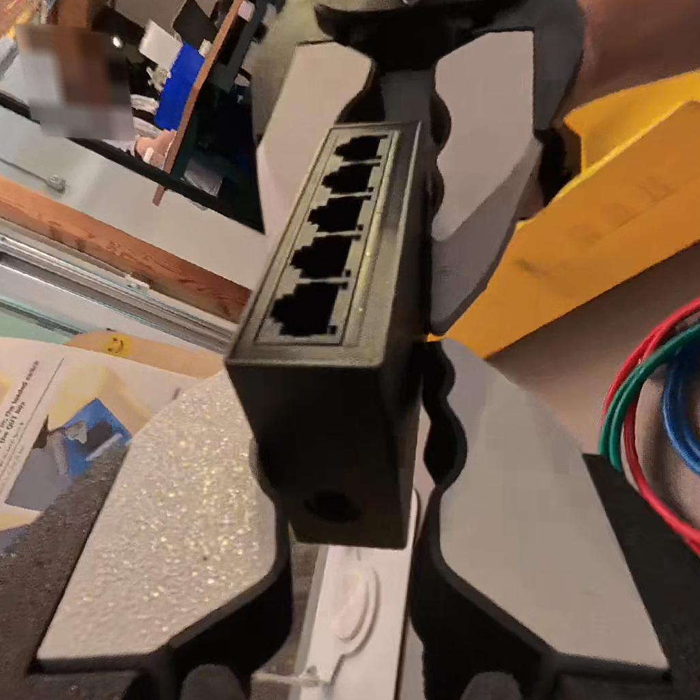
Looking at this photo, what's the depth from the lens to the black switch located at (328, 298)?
9.1 cm.
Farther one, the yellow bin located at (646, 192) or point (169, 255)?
Point (169, 255).
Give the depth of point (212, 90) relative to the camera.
242.0 cm.
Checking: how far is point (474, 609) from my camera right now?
6.5 cm.
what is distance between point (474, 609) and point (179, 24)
314.0 cm.
